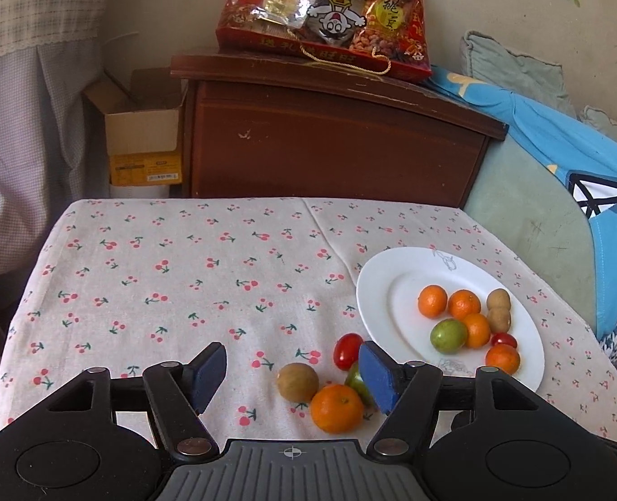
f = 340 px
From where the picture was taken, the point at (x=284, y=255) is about 32.9 cm away.
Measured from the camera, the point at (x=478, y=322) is 25.7 cm away.
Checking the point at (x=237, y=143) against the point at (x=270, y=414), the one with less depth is the point at (x=270, y=414).
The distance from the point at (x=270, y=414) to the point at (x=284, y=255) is 16.9 cm.
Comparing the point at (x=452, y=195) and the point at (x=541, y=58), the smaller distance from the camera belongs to the point at (x=452, y=195).
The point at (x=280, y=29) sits 48.5 cm from the camera.
